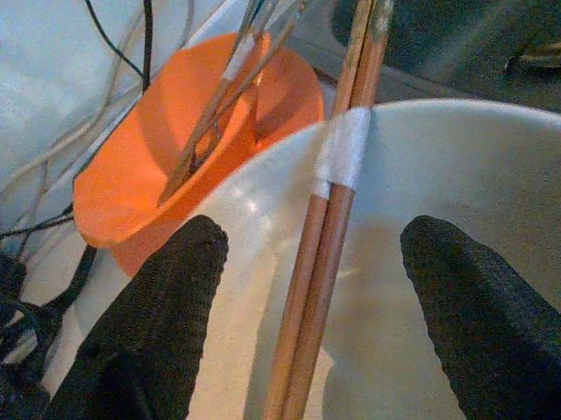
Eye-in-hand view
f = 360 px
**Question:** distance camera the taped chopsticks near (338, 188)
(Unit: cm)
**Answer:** About 11 centimetres from the camera.

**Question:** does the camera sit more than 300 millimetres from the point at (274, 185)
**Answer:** No

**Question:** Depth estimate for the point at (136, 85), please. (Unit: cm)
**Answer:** Looks like 39 centimetres.

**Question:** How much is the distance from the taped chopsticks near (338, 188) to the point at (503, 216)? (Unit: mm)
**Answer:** Estimated: 49 millimetres.

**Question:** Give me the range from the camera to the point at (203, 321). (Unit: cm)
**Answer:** The depth is 8 centimetres.

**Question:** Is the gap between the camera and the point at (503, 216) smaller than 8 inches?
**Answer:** Yes

